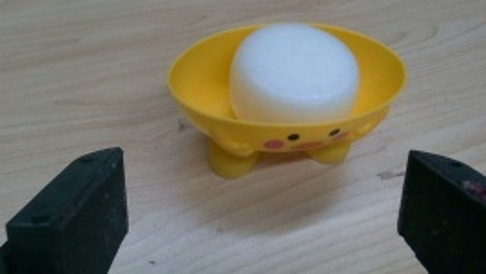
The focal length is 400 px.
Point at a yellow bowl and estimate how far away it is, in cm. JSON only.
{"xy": [200, 73], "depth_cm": 21.3}
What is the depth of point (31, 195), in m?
0.210
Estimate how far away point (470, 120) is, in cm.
27.2
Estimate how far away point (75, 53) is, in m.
0.276
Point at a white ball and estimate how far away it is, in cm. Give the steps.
Pixel: (296, 66)
Endpoints: (231, 73), (358, 73)
Apparent size = 358 - 231 = 127 px
True size: about 6.3 cm
Depth = focal length * true size / apparent size = 400 * 6.3 / 127 = 19.8 cm
